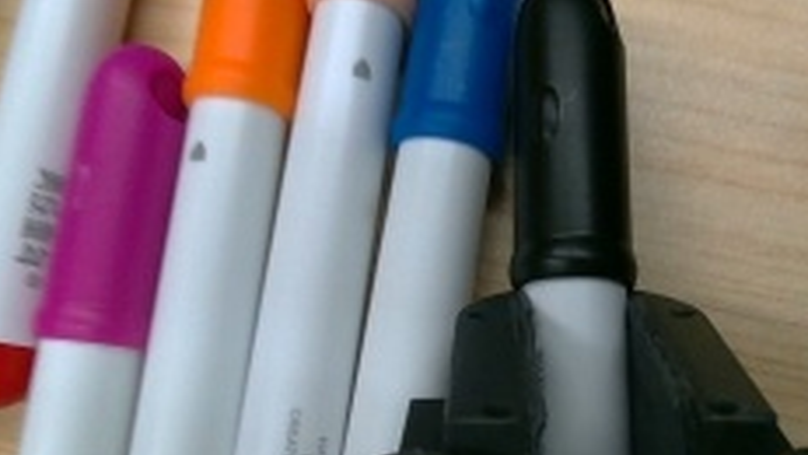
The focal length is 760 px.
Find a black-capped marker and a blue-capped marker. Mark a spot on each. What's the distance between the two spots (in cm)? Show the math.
Black-capped marker: at (571, 106), depth ≈ 9.2 cm
Blue-capped marker: at (459, 22), depth ≈ 11.6 cm
Gap across the image ≈ 2.4 cm
Depth gap = 11.6 − 9.2 = 2.4 cm
Distance = √(gap across the image² + depth gap²) = √(2.4² + 2.4²) = 3.4 cm
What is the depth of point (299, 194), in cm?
11.3
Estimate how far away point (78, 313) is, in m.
0.110
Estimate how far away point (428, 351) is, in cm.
11.0
